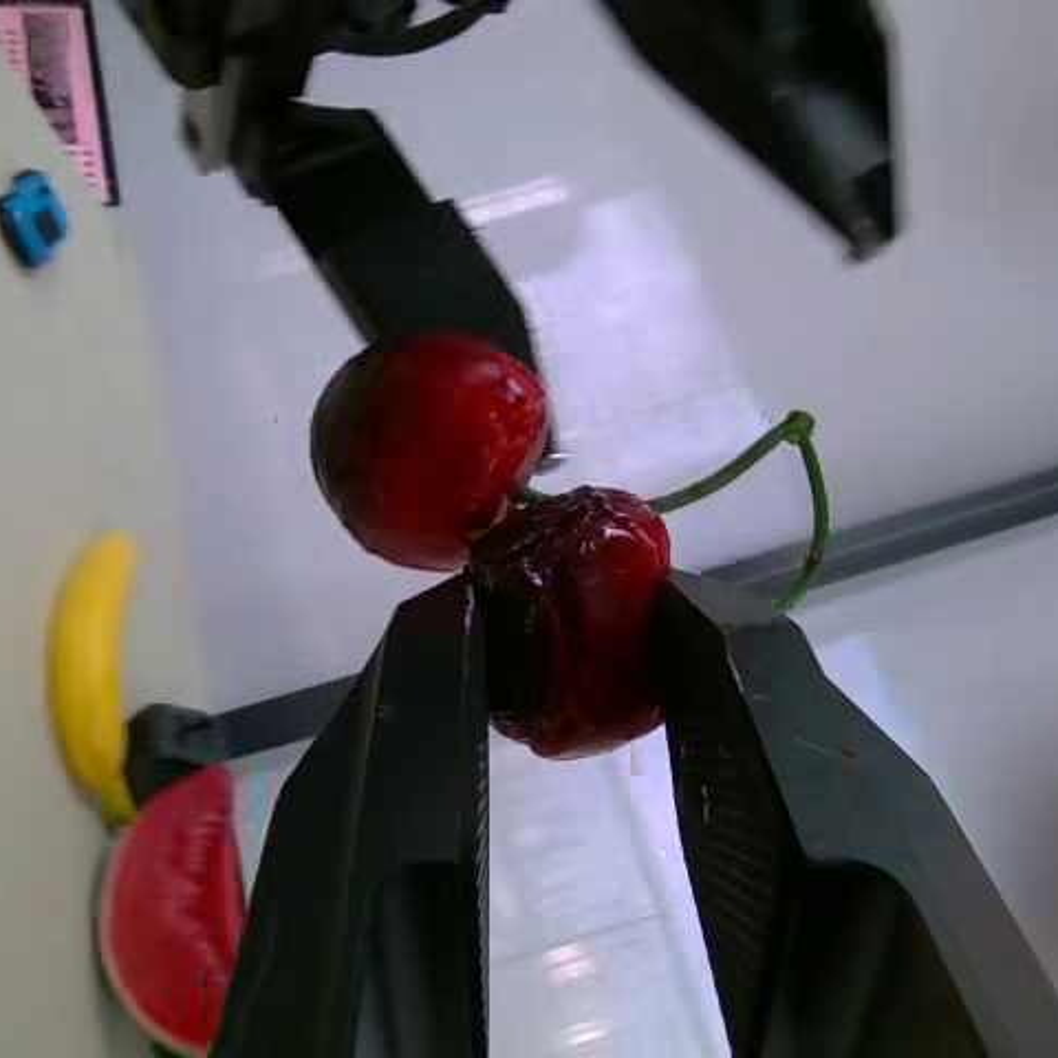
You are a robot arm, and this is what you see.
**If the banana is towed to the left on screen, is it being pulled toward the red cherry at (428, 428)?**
No

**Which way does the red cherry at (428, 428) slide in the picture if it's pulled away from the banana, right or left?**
Right

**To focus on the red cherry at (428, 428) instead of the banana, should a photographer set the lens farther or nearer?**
Nearer

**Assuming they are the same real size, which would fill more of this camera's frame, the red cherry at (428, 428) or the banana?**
The red cherry

